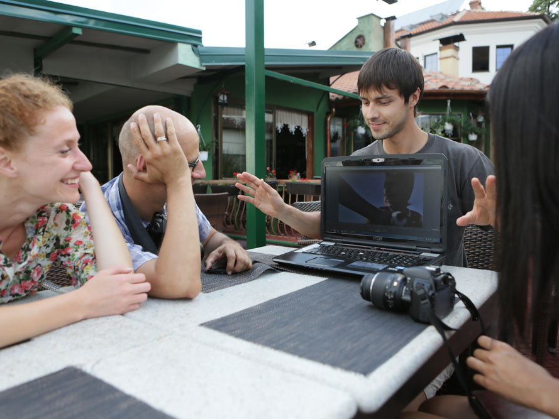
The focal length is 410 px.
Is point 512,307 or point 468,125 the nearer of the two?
point 512,307

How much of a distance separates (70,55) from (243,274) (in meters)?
7.48

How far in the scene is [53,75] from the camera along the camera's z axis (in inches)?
295

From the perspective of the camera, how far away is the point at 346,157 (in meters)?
1.83

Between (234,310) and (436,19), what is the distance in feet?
149

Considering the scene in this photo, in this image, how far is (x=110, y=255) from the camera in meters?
1.29

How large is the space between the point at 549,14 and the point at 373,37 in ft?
78.6

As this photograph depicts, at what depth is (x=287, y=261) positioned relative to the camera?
168 centimetres

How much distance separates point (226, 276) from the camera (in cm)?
159

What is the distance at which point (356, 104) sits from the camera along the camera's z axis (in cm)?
1169

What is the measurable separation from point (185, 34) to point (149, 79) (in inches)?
62.1

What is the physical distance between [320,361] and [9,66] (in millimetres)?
7916

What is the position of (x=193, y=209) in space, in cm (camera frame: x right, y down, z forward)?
(-29, 0, 140)

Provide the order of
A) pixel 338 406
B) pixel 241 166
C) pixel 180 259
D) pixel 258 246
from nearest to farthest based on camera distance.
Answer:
pixel 338 406, pixel 180 259, pixel 258 246, pixel 241 166

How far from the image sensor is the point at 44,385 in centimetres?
72

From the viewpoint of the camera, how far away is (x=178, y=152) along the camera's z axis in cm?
140

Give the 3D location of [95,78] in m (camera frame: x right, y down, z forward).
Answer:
(-3.50, -2.49, 7.74)

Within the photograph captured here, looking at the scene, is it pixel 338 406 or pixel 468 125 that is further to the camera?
pixel 468 125

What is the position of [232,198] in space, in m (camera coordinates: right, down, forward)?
(-0.93, -0.21, 8.09)

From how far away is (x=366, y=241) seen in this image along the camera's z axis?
179cm

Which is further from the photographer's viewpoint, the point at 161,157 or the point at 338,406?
the point at 161,157

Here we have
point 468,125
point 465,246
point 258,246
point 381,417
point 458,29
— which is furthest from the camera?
point 458,29

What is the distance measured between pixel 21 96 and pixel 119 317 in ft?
2.15
